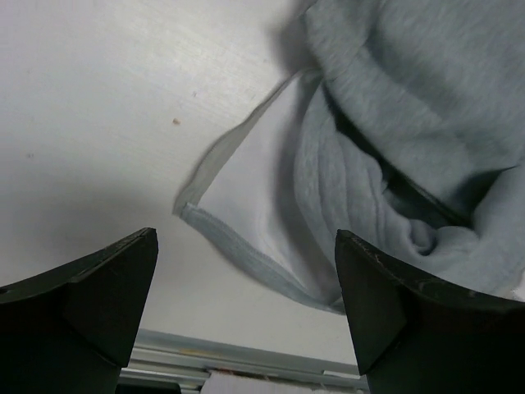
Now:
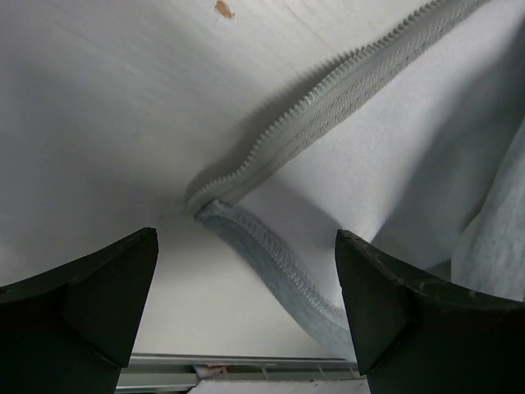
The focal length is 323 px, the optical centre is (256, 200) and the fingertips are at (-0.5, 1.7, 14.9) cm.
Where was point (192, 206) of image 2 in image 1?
[177, 208]
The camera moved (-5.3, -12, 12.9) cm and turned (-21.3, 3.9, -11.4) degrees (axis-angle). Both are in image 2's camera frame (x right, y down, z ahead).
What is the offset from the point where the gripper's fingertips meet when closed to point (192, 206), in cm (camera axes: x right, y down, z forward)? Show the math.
Match in image 1: (177, 208)
Lens distortion: small
With the camera's turn undone = (177, 208) rotated by (21.3, -3.9, 11.4) degrees = (159, 63)
Parallax in y = 63 - 206 = -143 px
Pixels from centre = 63 - 200 = -137 px
Depth = (focal length * move down - pixels from centre * move ahead) / parallax = (323 * (-12) - (-137) * 12.9) / (-143) = (-3876 - (-1767.3)) / (-143) = -2108.7 / (-143) = 14.7 cm
Right of the camera = (x - centre x) * depth / focal length = (192 - 256) * 14.7 / 323 = -2.9 cm
Down from the camera = (y - centre y) * depth / focal length = (206 - 200) * 14.7 / 323 = 0.3 cm
Offset = (right, down, depth) - fingertips = (-2.9, 0.3, 14.7) - (-0.5, 1.7, 14.9) = (-2.4, -1.4, -0.2) cm
Is that point where the fingertips would close? maybe
